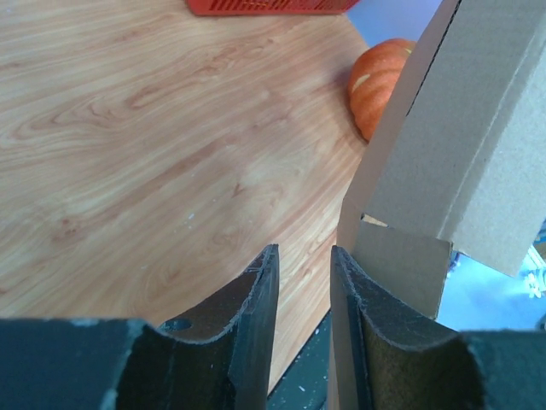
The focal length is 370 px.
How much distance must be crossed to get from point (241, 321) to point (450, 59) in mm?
126

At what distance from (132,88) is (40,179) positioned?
155mm

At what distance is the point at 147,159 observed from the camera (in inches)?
17.38

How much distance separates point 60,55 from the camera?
0.431 meters

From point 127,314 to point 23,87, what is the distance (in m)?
0.255

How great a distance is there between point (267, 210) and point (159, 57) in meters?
0.245

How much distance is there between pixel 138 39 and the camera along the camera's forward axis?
0.492 meters

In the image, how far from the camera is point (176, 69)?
1.660ft

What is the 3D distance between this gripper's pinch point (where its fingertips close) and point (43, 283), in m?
0.301

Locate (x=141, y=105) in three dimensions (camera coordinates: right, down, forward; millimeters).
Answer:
(-158, -120, 461)

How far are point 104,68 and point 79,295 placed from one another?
0.263 m

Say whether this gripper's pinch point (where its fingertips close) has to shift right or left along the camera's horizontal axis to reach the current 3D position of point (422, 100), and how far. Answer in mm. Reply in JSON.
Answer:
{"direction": "right", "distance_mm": 47}

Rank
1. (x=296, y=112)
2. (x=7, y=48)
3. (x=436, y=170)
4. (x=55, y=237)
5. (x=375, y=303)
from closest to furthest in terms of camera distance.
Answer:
1. (x=375, y=303)
2. (x=436, y=170)
3. (x=55, y=237)
4. (x=7, y=48)
5. (x=296, y=112)

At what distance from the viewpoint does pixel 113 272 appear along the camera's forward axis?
15.01 inches

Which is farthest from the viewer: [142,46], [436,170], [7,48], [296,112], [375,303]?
[296,112]

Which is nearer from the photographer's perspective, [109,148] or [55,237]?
[55,237]

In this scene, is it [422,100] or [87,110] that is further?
[87,110]

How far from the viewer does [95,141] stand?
418 mm

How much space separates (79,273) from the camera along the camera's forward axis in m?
0.366

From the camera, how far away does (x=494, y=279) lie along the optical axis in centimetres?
74.2

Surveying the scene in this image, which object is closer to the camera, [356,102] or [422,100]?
[422,100]

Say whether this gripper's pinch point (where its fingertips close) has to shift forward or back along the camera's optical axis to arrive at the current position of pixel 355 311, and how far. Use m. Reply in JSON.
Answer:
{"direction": "back", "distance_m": 0.066}

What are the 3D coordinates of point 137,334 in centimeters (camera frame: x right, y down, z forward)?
(-1.2, 1.1, 3.4)

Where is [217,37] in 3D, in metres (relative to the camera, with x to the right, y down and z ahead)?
(-0.083, -0.252, 0.565)

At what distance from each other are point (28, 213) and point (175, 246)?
138 millimetres

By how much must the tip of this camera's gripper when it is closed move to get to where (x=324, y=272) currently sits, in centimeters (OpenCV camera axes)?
(6.1, 7.6, 37.0)

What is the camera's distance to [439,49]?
0.462ft
